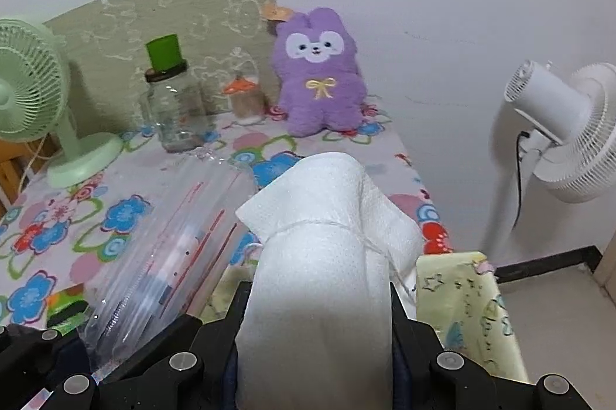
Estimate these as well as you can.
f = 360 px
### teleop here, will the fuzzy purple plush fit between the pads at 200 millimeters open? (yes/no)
Yes

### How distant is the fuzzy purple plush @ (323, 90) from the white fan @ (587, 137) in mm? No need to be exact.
462 millimeters

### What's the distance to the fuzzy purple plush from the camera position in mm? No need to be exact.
523 millimeters

